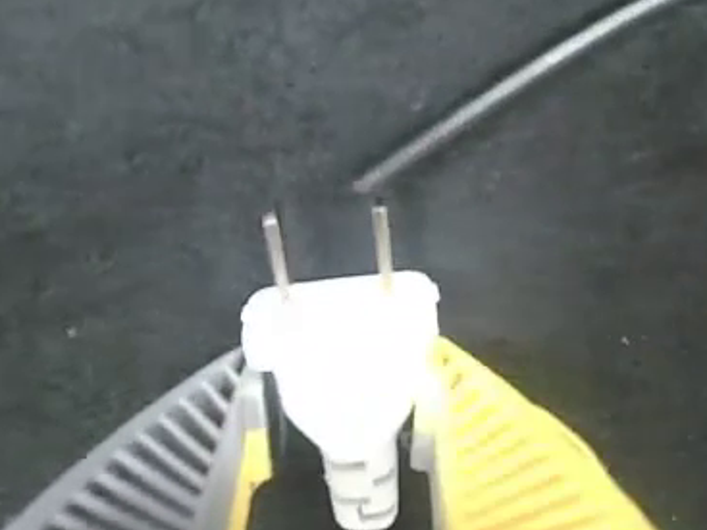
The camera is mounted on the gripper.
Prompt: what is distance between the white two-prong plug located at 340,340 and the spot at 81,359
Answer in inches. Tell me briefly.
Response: roughly 1.6 inches

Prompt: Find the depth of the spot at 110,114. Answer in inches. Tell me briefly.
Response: About 4.4 inches from the camera.

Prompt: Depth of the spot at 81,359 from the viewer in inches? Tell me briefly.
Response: 5.0 inches.

